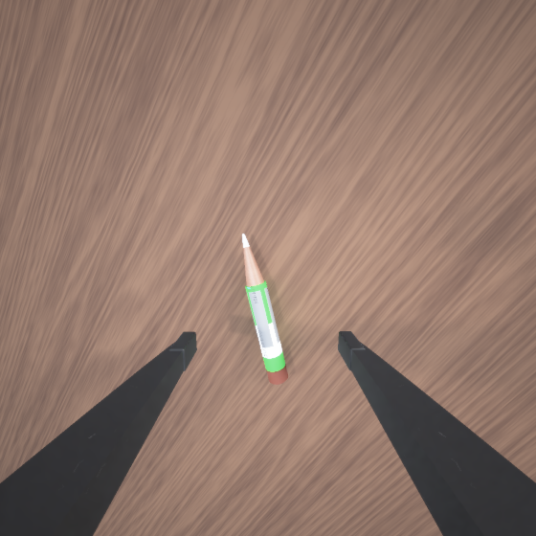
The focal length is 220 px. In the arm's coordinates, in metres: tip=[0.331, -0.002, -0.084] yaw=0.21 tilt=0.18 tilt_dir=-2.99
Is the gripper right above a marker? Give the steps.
Marker: pixel (263, 319)
Going straight down, the gripper lands at: (270, 333)
Error right in the image ≈ -0.005 m
Error up in the image ≈ 0.011 m
Image right, in the arm's axes = (cos(yaw), sin(yaw)) = (cos(0.21), sin(0.21)) = (0.978, 0.208)
Image up, in the arm's axes = (-sin(yaw), cos(yaw)) = (-0.208, 0.978)
Move = error right · image right + error up · image up = -0.005 · (0.978, 0.208) + 0.011 · (-0.208, 0.978) = (-0.007, 0.010) m
New position = tip + move = (0.331, -0.002) + (-0.007, 0.010) = (0.324, 0.008) m
Length of the move = √((-0.007)² + 0.010²) = 0.012 m
Lined up (within 0.02 m)? 0.012 < 0.02, so yes
